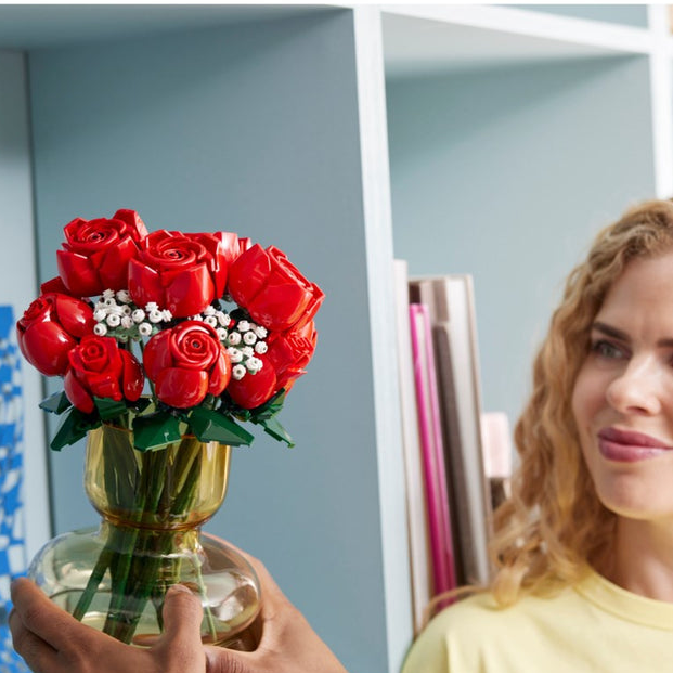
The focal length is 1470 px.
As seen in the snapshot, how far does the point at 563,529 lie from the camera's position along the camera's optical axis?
5.39 ft

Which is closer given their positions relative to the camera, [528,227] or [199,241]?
[199,241]

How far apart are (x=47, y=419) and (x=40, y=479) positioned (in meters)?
0.07

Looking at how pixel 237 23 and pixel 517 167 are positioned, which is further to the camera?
pixel 517 167

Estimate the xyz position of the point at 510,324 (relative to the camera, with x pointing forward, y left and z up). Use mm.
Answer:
(1935, -229, 15)

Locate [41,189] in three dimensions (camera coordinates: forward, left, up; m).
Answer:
(1.63, 0.32, 0.16)

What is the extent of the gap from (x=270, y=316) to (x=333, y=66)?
0.37m

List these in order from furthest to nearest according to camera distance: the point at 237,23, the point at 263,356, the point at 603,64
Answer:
the point at 603,64, the point at 237,23, the point at 263,356

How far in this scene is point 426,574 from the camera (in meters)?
1.58

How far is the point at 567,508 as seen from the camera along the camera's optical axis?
1.64m

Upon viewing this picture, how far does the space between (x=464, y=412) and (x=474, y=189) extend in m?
0.40

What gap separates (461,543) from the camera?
1.68 metres

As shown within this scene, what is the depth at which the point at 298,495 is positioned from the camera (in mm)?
1450

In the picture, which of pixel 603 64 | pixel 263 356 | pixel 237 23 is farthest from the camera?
pixel 603 64

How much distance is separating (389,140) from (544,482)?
0.58 meters

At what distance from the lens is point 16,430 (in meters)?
1.60

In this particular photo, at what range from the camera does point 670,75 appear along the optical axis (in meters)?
1.93

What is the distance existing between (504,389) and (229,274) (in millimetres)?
911

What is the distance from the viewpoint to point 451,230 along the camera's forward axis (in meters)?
1.96

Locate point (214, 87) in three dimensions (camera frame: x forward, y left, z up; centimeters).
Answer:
(147, 12, 24)

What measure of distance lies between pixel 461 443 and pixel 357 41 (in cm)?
49

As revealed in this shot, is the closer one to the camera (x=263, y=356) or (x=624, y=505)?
(x=263, y=356)

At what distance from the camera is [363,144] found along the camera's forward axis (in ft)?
4.54
